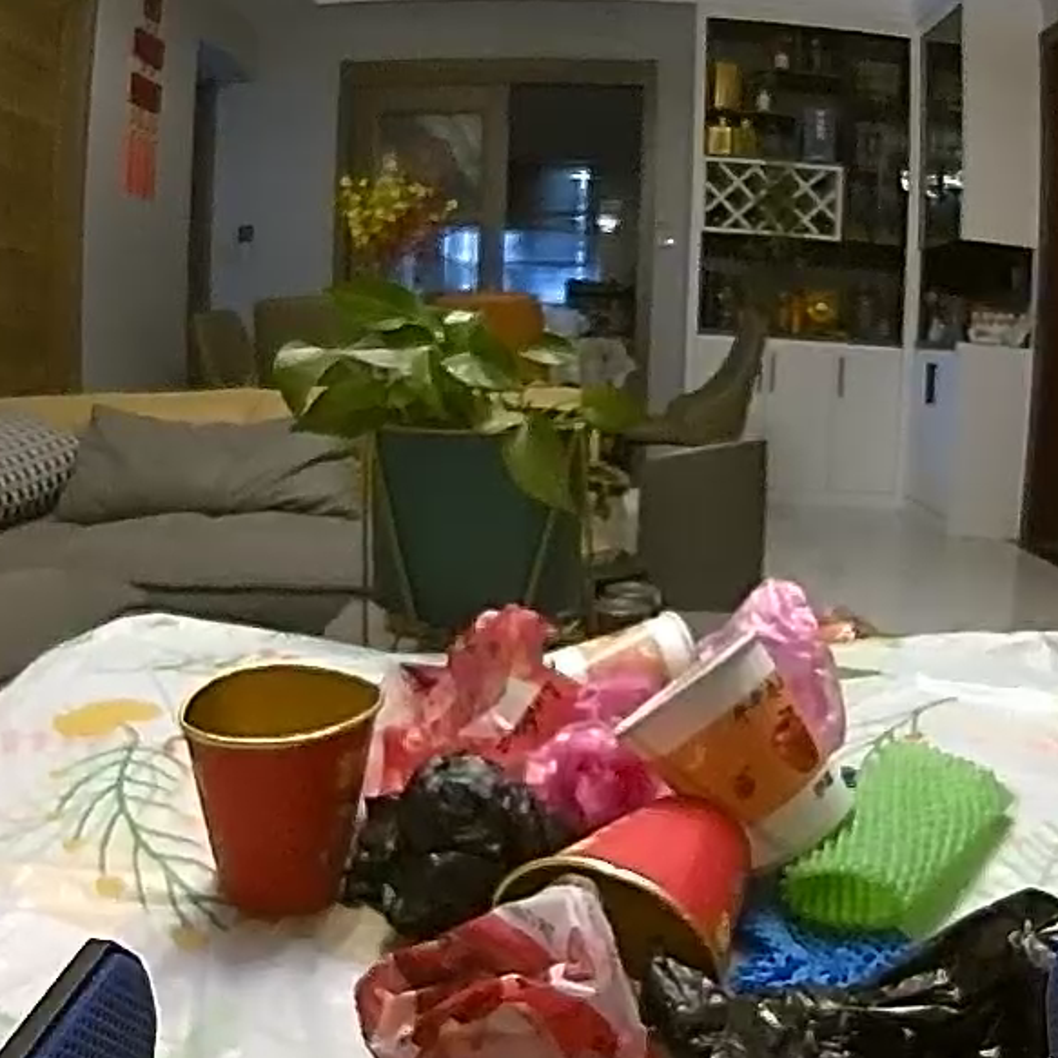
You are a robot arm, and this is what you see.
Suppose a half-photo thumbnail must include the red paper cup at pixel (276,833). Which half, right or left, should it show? Left
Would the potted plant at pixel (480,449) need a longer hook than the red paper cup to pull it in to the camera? Yes
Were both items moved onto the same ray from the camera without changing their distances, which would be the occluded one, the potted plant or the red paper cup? The potted plant
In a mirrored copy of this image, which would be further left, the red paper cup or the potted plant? The potted plant
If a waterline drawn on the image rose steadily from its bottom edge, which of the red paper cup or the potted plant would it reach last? The potted plant
